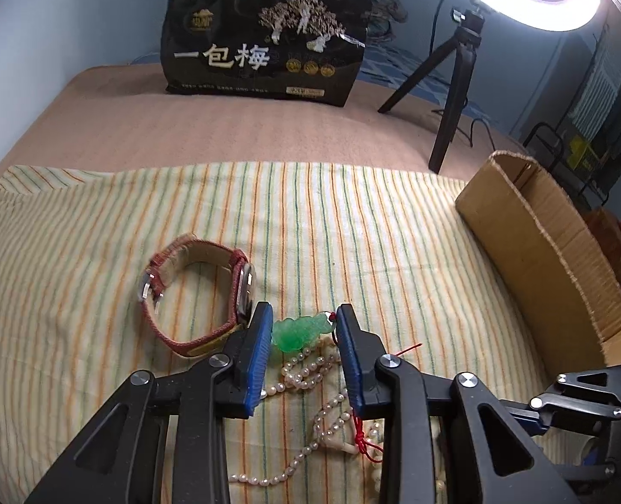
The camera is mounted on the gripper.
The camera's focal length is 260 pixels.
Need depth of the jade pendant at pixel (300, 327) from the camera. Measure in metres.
Approx. 0.122 metres.
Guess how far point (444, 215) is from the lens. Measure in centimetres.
Approx. 20.9 centimetres.
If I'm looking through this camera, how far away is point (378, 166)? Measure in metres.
Approx. 0.232 metres.
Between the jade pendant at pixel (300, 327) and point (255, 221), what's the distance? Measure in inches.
Approx. 2.9 inches.
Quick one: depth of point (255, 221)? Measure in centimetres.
Approx. 16.2 centimetres.
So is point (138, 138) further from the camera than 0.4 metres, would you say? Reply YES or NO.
NO.
